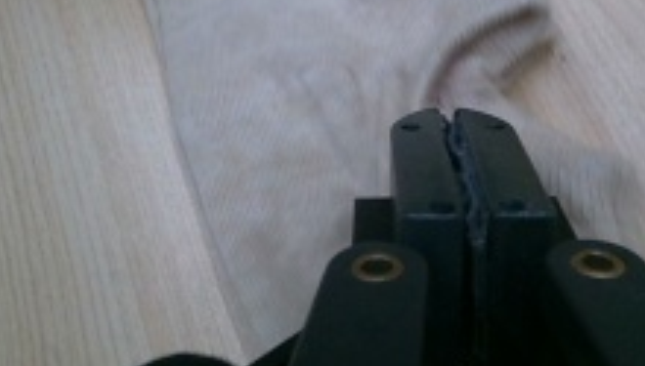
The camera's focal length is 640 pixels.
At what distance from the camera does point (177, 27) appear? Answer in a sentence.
Point (177, 27) is at a depth of 157 millimetres.
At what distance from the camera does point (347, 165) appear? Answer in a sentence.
Point (347, 165) is at a depth of 127 millimetres.
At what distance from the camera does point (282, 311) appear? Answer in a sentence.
Point (282, 311) is at a depth of 129 millimetres.
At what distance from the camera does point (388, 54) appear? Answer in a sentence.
Point (388, 54) is at a depth of 136 millimetres.
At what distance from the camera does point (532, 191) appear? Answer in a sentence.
Point (532, 191) is at a depth of 70 millimetres.
